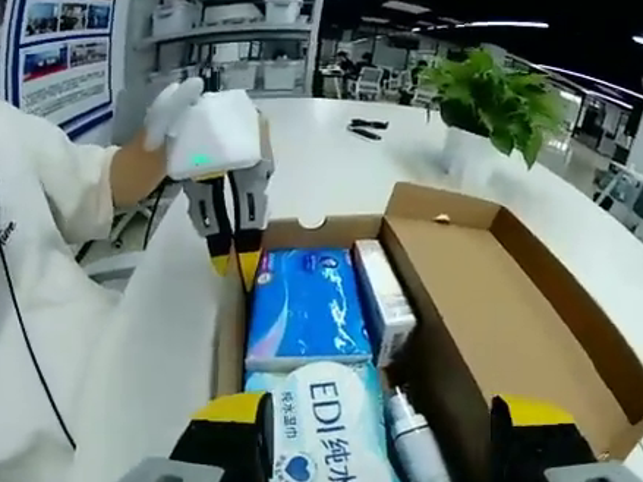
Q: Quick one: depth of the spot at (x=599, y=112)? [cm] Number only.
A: 310.9
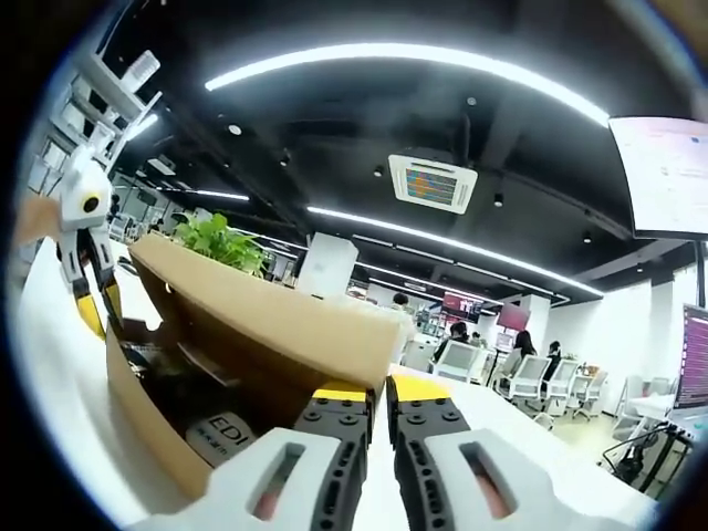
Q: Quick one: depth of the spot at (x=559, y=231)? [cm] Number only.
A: 255.7
